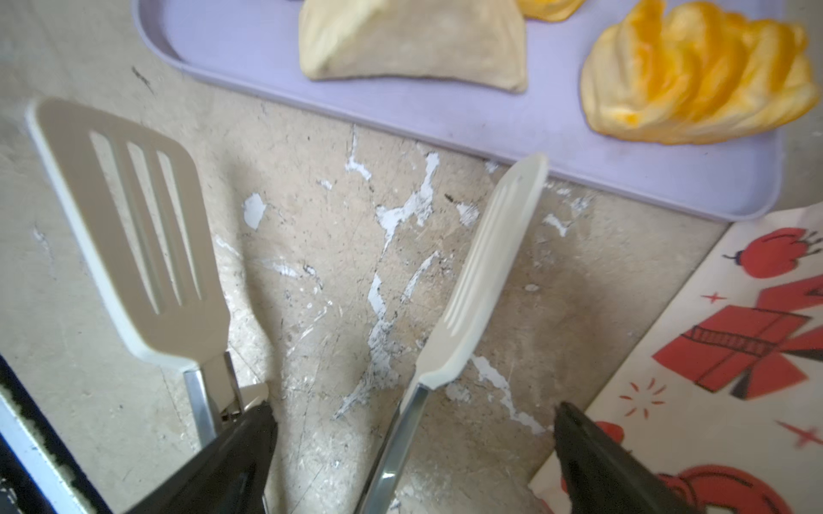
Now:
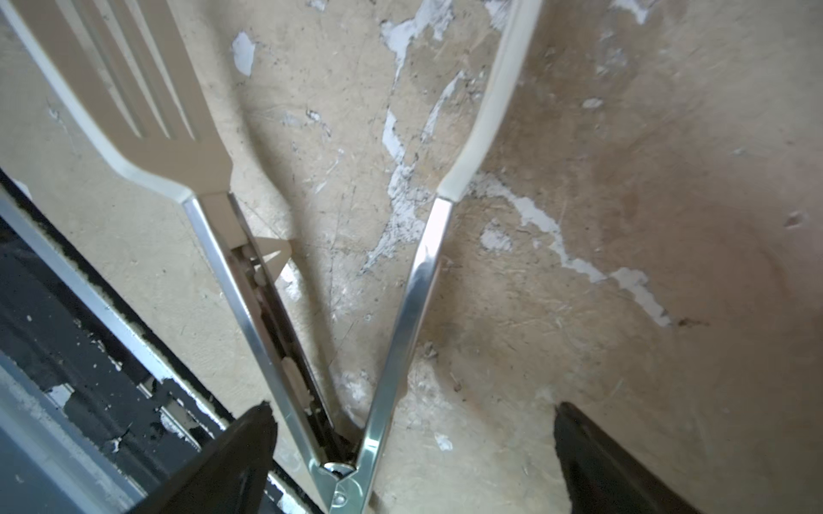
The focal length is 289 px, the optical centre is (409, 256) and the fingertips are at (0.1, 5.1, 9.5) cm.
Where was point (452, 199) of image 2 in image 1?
[431, 388]
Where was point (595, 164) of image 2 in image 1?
[534, 334]
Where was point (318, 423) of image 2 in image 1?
out of view
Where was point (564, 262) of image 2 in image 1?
[512, 415]
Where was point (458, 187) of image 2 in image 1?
[439, 384]
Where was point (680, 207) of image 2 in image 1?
[596, 373]
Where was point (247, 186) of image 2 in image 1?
[235, 326]
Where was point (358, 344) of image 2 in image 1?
[322, 493]
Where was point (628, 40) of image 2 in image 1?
[555, 246]
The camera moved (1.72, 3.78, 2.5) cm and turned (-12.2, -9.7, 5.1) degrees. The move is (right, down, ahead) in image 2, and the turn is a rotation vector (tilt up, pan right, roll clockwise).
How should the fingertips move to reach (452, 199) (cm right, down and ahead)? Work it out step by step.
Same point in image 1: (431, 388)
Lens distortion: small, but non-square pixels can throw off triangulation
Estimated depth ~ 9.1 cm
Right of the camera = (x - centre x) * depth / focal length = (452 - 409) * 9.1 / 289 = 1.4 cm
Down from the camera = (y - centre y) * depth / focal length = (199 - 256) * 9.1 / 289 = -1.8 cm
From the fingertips = (right, down, depth) - fingertips = (1.4, -1.8, 9.1) - (0.1, 5.1, 9.5) = (1.3, -6.9, -0.4) cm
Between the fingers? no
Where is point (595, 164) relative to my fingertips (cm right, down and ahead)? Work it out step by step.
Same point in image 1: (534, 334)
Lens distortion: small, but non-square pixels can throw off triangulation
Estimated depth ~ 12.9 cm
Right of the camera ~ 8.3 cm
Down from the camera ~ -3.8 cm
From the fingertips = (right, down, depth) - fingertips = (8.3, -3.8, 12.9) - (0.1, 5.1, 9.5) = (8.2, -8.9, 3.4) cm
Between the fingers? no
